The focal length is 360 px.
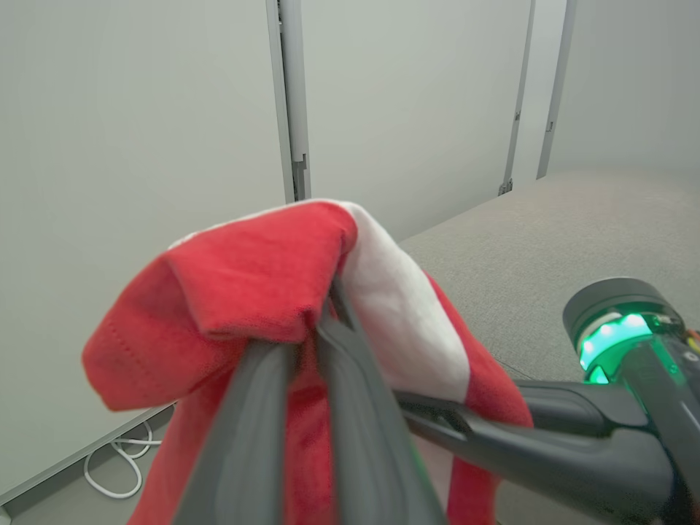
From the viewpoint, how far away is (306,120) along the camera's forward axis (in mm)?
749

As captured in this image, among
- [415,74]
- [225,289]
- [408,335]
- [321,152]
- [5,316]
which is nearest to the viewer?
[225,289]

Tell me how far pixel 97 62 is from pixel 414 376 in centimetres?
60.4

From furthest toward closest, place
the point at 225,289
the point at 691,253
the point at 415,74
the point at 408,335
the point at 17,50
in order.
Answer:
the point at 415,74 > the point at 691,253 > the point at 17,50 > the point at 408,335 > the point at 225,289

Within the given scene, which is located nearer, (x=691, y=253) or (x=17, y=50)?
(x=17, y=50)

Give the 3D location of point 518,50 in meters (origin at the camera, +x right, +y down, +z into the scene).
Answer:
(0.607, -0.763, 1.292)

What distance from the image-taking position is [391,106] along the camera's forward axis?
36.20 inches

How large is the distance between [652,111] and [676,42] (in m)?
0.18

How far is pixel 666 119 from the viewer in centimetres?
106.2

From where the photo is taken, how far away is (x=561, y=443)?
3.80 inches

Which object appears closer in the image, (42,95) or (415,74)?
(42,95)

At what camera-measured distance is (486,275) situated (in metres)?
0.56

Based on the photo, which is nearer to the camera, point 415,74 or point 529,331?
point 529,331

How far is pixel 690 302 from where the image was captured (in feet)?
1.56

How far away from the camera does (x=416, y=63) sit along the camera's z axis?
933mm

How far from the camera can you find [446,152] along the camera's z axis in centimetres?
117.9

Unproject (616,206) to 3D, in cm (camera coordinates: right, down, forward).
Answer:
(54.3, -11.5, 76.0)

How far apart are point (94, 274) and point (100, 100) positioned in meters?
0.27

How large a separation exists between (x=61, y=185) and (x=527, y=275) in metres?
0.70

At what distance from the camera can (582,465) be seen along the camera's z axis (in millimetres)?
93

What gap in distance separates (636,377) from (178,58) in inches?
25.95

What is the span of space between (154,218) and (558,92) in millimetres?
1365

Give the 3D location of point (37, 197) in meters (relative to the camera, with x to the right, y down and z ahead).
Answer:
(-0.442, -0.092, 0.452)
